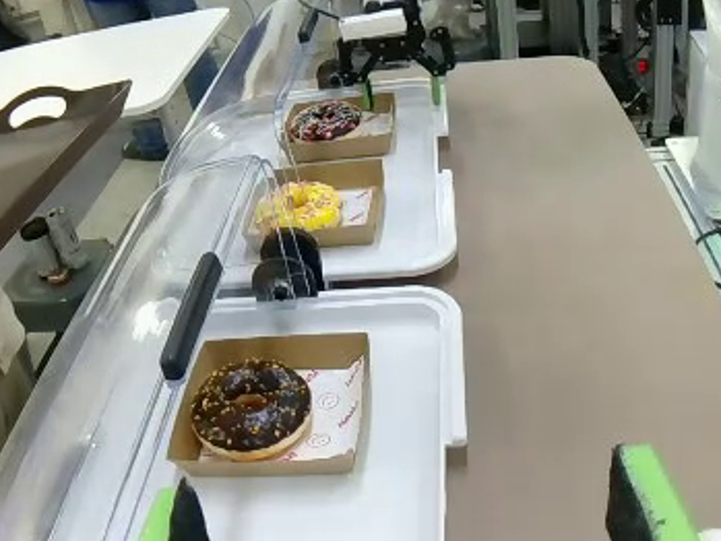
> Estimate depth: the dark chocolate donut near column 251, row 405.
55.6 centimetres.
> Find the distance between the spot at pixel column 416, row 411 and the camera.
56.0 centimetres.
> Measured from the camera, is the spot at pixel column 352, row 308 farther than the spot at pixel column 360, row 217? (Y/N)
N.
> The spot at pixel column 21, row 285 or the spot at pixel column 713, row 387: which one is farther away from the camera?
The spot at pixel column 21, row 285.
> Could you estimate how far the spot at pixel column 478, row 314 is from the camera?
65.2 centimetres.
